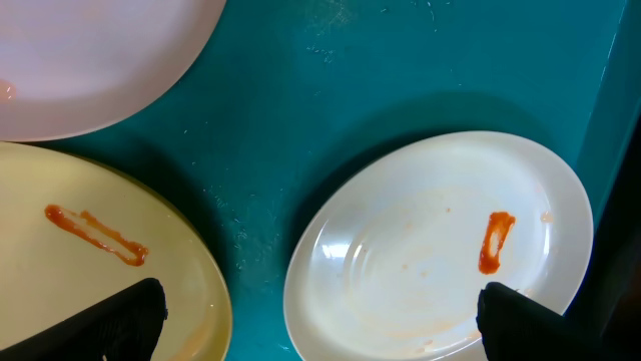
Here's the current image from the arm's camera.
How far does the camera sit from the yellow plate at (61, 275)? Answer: The depth is 17.1 centimeters.
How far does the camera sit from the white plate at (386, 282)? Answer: The depth is 20.3 centimeters.
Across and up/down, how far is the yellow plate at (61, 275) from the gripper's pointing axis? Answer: In gripper coordinates, pointing the fingers straight at the yellow plate at (61, 275) calls for a shift of 13.7 centimeters to the left and 4.7 centimeters down.
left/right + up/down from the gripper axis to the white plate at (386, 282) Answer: The alignment correction needed for the white plate at (386, 282) in the gripper frame is 4.1 centimeters to the right and 7.3 centimeters down.
